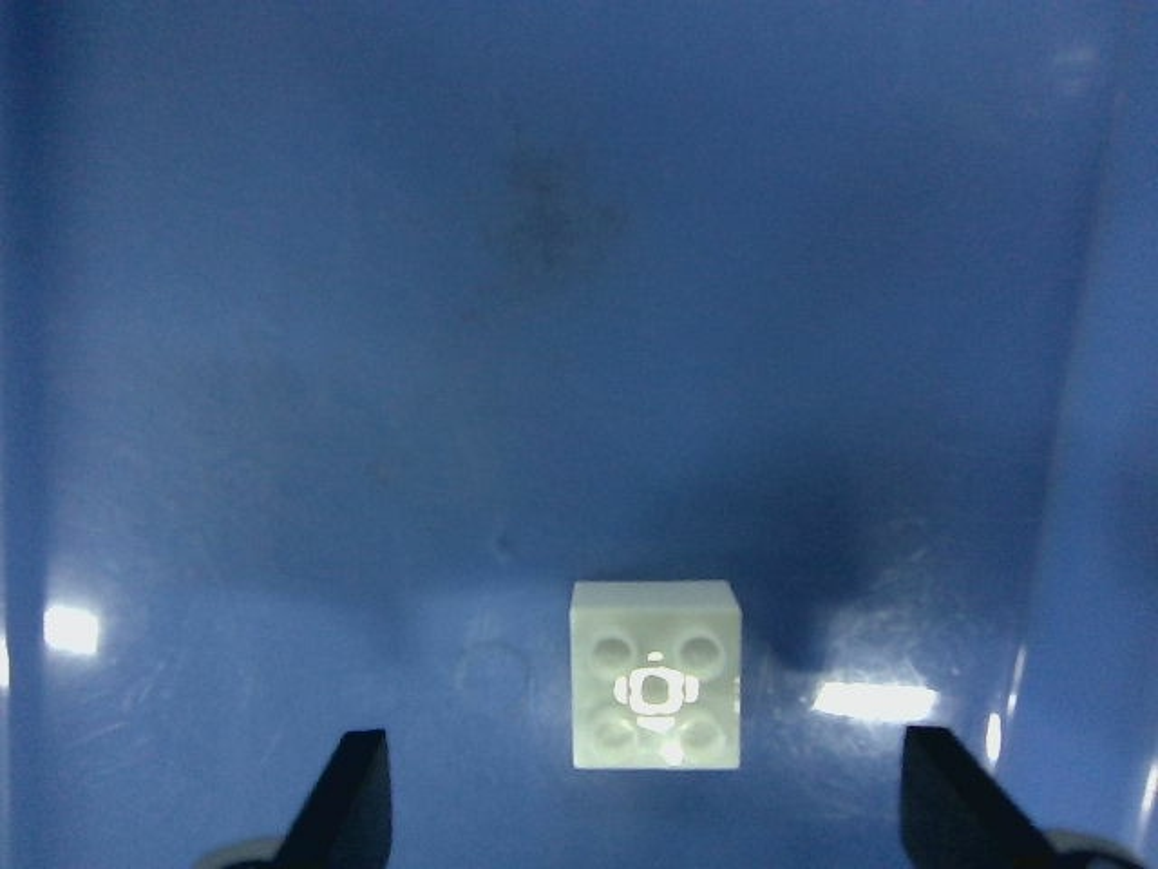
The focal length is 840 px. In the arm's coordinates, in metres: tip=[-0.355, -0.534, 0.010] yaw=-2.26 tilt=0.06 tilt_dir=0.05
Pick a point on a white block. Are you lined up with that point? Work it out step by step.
White block: pixel (654, 643)
Going straight down, the gripper lands at: (648, 739)
Error right in the picture ≈ 0.001 m
Error up in the picture ≈ 0.020 m
Picture right, in the arm's axes = (cos(yaw), sin(yaw)) = (cos(-2.26), sin(-2.26)) = (-0.636, -0.772)
Picture up, in the arm's axes = (-sin(yaw), cos(yaw)) = (0.772, -0.636)
Move = error right · picture right + error up · picture up = 0.001 · (-0.636, -0.772) + 0.020 · (0.772, -0.636) = (0.015, -0.013) m
New position = tip + move = (-0.355, -0.534) + (0.015, -0.013) = (-0.340, -0.547) m
Distance to move = √(0.015² + (-0.013)²) = 0.01985 m
Lined up (within 0.02 m)? 0.01985 < 0.02, so yes
